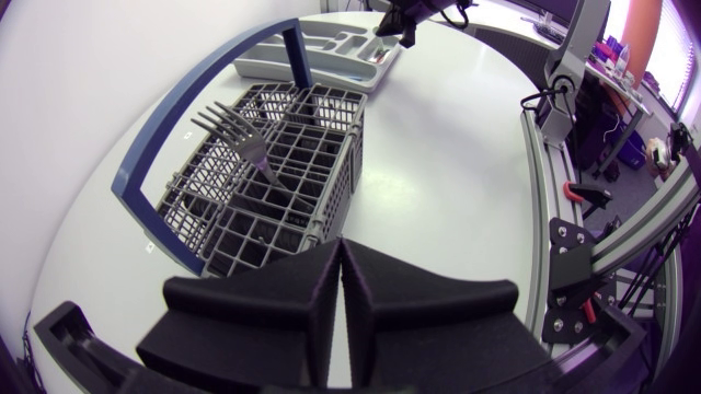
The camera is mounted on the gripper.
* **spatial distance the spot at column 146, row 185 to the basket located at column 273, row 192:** 34.4 centimeters
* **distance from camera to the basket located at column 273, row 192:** 18.6 centimeters
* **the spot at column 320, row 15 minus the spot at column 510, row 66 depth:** 25.6 centimeters
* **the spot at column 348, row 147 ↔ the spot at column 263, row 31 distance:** 12.0 centimeters
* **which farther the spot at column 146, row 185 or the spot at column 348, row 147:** the spot at column 146, row 185
